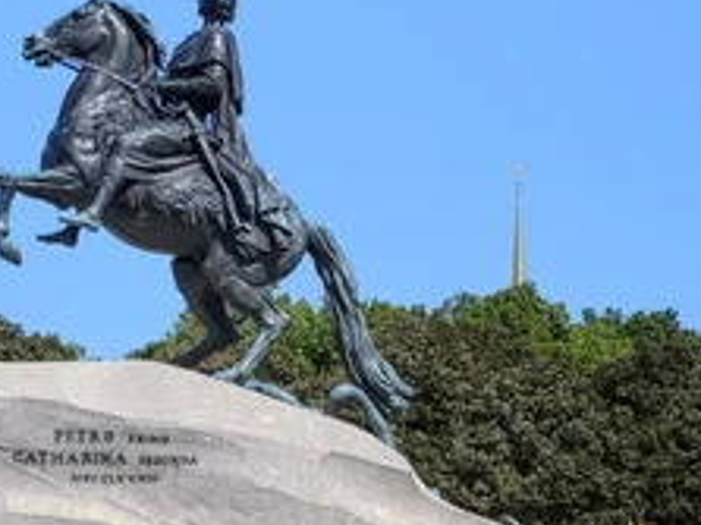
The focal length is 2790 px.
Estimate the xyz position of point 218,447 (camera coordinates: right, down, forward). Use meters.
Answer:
(-1.19, 1.67, 25.12)

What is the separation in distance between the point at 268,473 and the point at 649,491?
31181 mm

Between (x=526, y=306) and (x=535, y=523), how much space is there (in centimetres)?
1987

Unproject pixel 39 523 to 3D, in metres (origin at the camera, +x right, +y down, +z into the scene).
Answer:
(-2.78, 2.33, 24.77)

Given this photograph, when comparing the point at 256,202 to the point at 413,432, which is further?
the point at 413,432

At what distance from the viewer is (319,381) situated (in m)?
56.1

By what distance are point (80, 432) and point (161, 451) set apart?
0.76 m

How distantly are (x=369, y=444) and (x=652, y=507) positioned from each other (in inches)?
1198

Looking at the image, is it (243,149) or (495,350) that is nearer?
(243,149)

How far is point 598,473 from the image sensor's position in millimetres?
53918

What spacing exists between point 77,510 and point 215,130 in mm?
4266

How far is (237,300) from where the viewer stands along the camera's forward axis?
88.8ft

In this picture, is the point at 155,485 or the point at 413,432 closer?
the point at 155,485

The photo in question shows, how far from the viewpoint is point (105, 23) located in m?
26.9

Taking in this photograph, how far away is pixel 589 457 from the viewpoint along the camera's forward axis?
2139 inches

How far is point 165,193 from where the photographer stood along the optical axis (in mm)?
26437

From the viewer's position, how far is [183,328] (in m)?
66.5

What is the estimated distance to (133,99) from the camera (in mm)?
26896

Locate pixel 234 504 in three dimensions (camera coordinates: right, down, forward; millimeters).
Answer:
(-1041, 2177, 25062)

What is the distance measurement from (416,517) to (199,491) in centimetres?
204

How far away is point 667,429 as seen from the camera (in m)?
55.6
